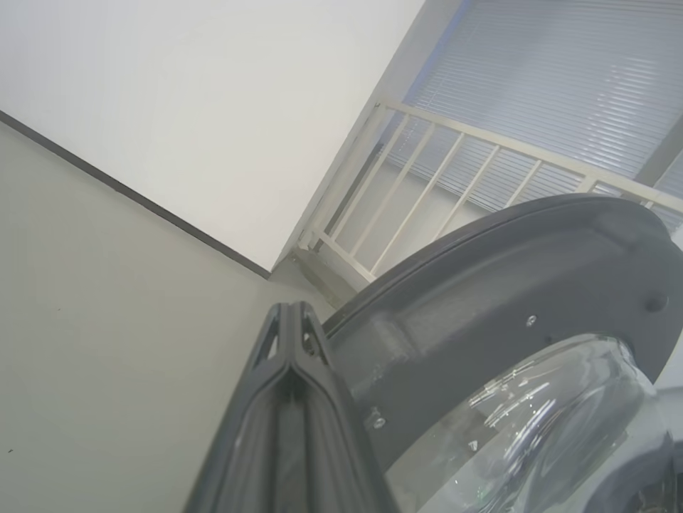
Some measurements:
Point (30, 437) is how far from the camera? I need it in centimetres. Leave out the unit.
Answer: 47.5
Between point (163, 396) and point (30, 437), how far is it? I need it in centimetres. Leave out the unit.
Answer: 23.9
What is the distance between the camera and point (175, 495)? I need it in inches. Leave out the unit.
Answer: 21.2
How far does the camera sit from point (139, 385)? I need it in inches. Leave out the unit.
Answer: 26.5
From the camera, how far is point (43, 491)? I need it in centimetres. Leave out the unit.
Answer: 43.0
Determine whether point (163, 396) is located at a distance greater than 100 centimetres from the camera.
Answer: Nope
